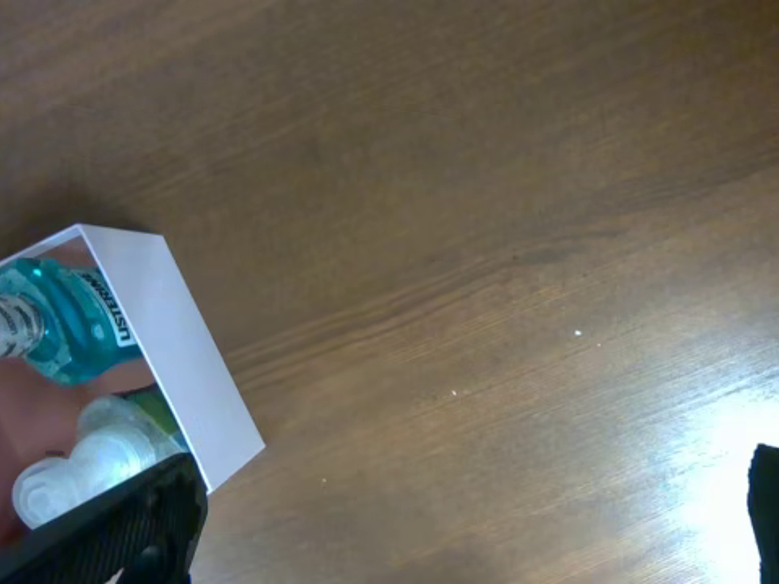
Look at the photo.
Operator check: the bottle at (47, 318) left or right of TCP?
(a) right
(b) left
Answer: (b)
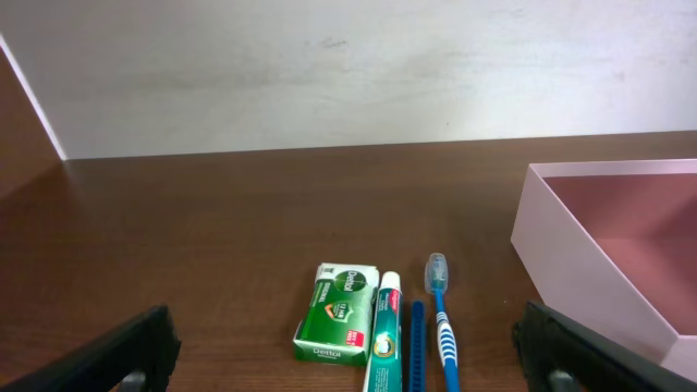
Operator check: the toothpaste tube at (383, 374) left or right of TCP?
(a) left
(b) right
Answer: (b)
